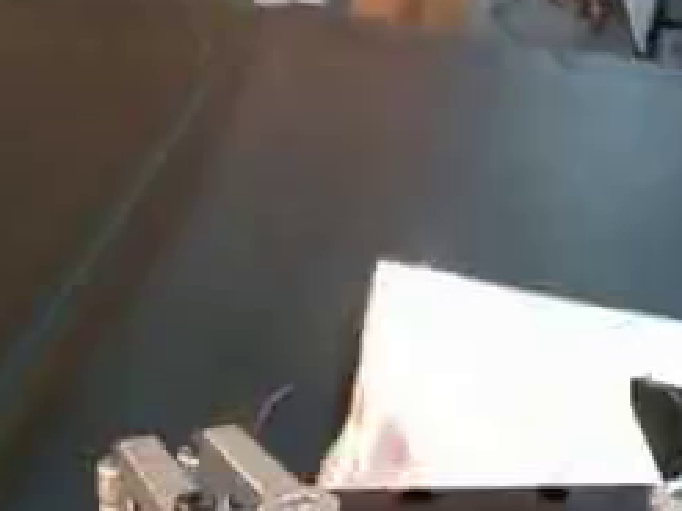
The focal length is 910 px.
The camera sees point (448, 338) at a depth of 32.4 cm.
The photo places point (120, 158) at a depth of 41.8 cm.
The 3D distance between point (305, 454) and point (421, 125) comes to 24.9 cm.
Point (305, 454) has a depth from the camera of 27.6 cm.
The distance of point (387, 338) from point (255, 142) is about 16.1 cm.
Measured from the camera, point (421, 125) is 48.3 cm away.
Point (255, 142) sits 44.6 cm from the camera.
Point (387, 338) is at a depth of 32.1 cm.
